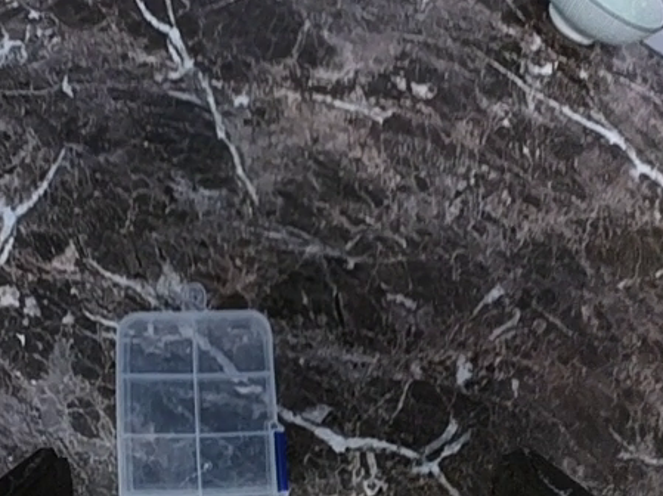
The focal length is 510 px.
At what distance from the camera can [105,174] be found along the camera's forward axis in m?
0.237

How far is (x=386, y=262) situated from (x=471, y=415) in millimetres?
87

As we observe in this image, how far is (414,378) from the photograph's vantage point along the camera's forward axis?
233 mm

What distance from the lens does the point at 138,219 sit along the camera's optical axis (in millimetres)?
233

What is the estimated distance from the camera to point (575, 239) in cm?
28.0

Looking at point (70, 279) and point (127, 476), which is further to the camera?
point (70, 279)

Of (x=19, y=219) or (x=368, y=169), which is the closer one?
(x=19, y=219)

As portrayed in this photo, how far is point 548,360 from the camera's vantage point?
0.821ft

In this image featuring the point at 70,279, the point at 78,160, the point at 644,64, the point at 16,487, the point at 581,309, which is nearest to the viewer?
the point at 16,487

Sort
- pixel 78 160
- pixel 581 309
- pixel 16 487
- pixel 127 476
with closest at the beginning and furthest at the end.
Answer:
pixel 16 487 < pixel 127 476 < pixel 78 160 < pixel 581 309

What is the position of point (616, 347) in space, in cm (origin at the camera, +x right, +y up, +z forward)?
(16.7, -5.9, 26.1)

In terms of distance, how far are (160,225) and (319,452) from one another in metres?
0.130

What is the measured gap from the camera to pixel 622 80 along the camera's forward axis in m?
0.344

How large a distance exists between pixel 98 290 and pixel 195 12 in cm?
18.2

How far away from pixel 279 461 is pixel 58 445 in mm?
99

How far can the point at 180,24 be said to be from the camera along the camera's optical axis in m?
0.278

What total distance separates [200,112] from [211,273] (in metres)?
0.091

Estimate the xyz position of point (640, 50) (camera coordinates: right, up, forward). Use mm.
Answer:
(275, 167, 366)

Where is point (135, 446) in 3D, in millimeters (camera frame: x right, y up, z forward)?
(-84, -87, 197)

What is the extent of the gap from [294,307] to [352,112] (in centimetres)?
11.6

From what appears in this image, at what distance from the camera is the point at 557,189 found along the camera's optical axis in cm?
28.9

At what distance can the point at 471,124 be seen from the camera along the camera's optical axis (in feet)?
0.961

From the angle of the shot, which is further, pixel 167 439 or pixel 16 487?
pixel 167 439
